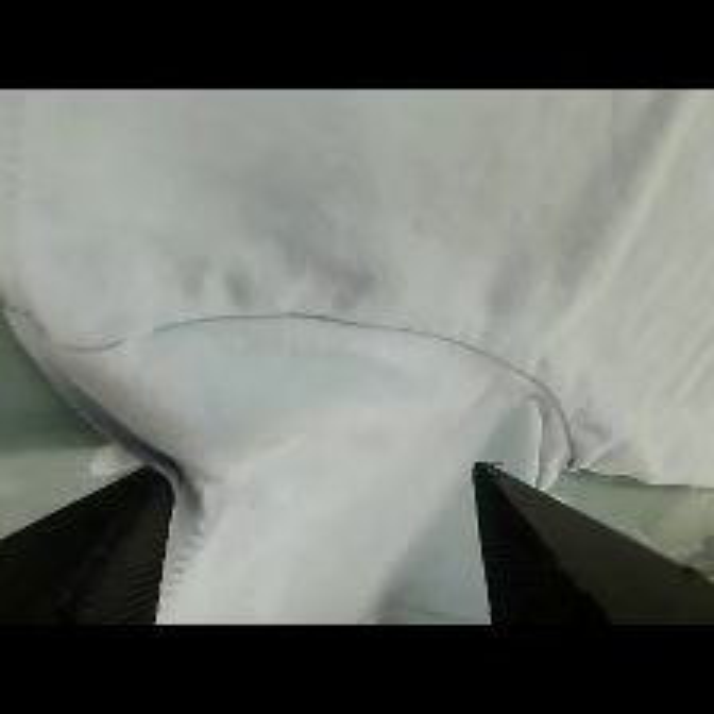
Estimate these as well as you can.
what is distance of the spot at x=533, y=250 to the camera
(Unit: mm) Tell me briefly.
From the lens, the spot at x=533, y=250 is about 209 millimeters away.
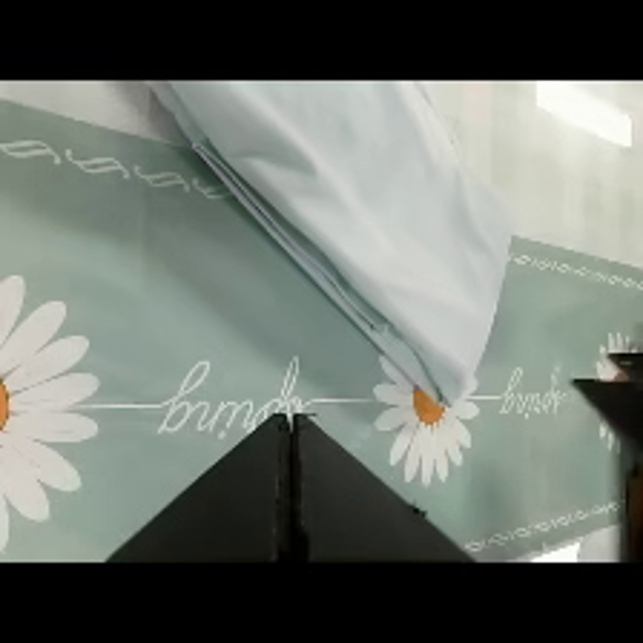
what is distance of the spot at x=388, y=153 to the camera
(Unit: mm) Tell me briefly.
From the lens, the spot at x=388, y=153 is about 470 millimeters away.
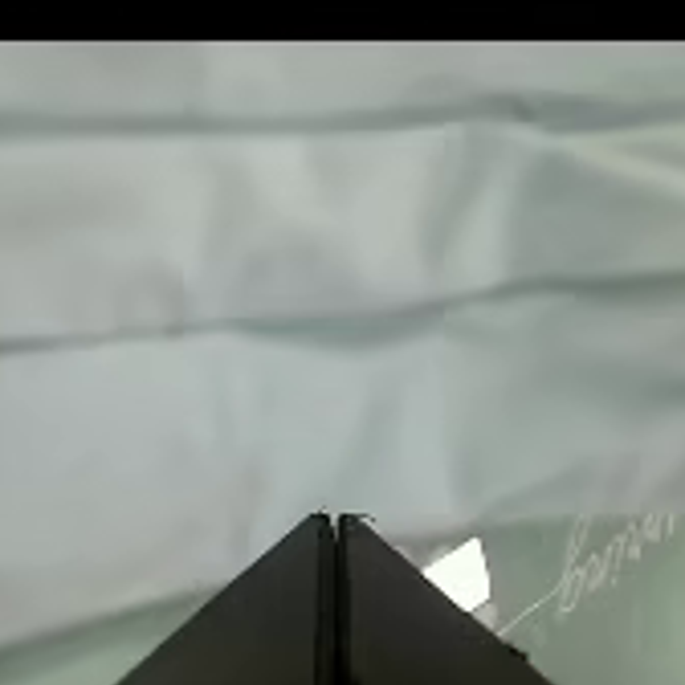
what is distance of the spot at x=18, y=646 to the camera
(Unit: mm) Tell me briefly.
From the lens, the spot at x=18, y=646 is about 252 millimeters away.
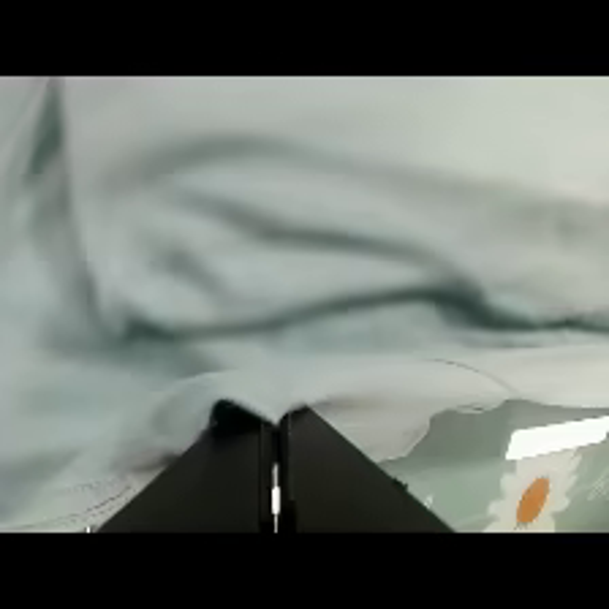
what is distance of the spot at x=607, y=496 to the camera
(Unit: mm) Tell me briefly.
From the lens, the spot at x=607, y=496 is about 573 millimeters away.
